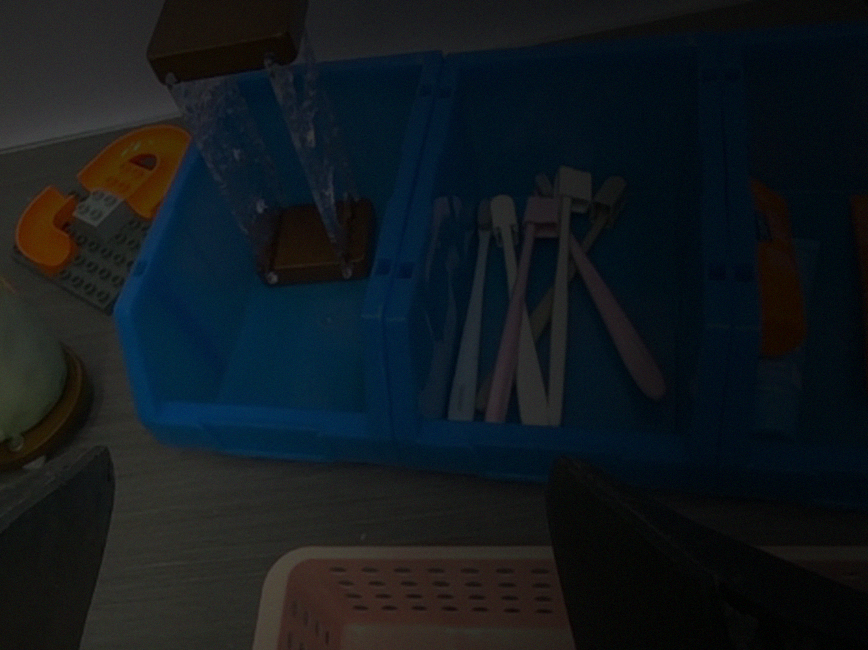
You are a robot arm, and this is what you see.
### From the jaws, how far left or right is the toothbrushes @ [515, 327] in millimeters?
104 millimeters right

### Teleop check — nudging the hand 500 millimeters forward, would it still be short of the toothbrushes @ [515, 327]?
no

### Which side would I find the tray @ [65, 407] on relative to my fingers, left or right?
left

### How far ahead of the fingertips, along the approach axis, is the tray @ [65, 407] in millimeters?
232 millimeters

